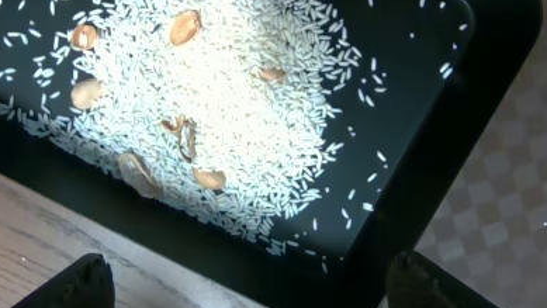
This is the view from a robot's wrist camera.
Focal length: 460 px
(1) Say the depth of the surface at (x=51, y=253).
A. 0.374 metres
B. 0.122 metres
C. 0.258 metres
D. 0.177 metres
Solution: C
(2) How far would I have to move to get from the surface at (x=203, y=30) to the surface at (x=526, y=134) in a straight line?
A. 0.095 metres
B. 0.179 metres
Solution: B
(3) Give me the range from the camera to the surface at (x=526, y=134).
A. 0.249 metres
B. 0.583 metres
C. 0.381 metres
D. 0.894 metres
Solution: A
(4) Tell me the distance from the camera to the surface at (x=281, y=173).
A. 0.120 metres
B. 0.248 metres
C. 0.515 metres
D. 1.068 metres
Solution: B
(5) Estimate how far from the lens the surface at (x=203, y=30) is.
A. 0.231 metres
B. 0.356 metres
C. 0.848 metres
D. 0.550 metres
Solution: A
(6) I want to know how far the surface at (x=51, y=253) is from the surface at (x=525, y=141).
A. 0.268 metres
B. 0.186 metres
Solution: A
